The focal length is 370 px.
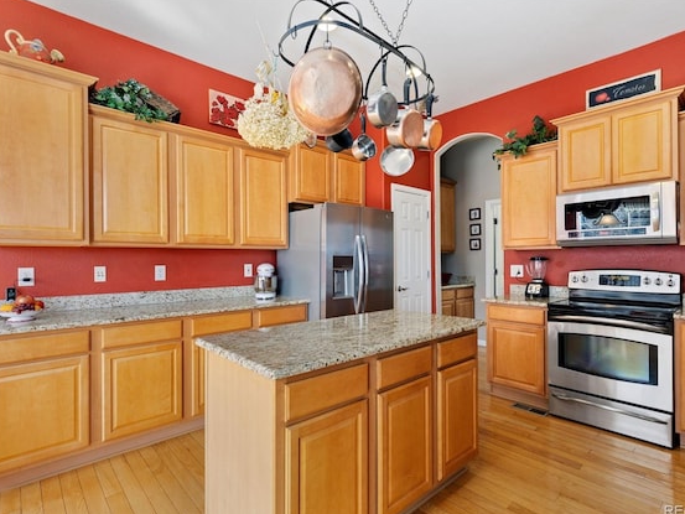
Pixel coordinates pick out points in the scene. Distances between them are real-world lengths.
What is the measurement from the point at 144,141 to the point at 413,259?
3.04 m

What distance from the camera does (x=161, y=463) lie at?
2.41 metres

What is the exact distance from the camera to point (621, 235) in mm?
2836

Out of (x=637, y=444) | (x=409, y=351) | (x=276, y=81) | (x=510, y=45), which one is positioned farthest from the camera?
(x=510, y=45)

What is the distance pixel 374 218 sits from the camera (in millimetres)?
3789

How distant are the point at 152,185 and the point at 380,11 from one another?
82.6 inches

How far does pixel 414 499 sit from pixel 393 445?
1.17 feet

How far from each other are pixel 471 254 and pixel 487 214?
647mm

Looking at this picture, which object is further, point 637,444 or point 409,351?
point 637,444

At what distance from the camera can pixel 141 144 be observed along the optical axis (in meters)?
2.79

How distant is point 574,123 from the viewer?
308cm

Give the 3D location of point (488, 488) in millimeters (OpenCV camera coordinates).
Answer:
(828, 1310, 2092)

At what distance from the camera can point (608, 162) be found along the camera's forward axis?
291 centimetres

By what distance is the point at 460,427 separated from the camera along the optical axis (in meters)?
2.09

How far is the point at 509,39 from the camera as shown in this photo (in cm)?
299

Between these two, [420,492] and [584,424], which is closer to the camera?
[420,492]

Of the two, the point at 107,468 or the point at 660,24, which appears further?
the point at 660,24

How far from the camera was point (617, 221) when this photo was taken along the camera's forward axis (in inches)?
114

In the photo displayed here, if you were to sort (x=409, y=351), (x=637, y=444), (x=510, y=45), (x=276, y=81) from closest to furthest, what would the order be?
(x=409, y=351), (x=276, y=81), (x=637, y=444), (x=510, y=45)

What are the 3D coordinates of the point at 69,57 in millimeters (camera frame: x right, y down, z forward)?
(-1995, -1461, 2767)

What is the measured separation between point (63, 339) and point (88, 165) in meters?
1.16

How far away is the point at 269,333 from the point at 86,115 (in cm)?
198

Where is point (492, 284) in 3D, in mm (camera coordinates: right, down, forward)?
(2173, 396, 5360)
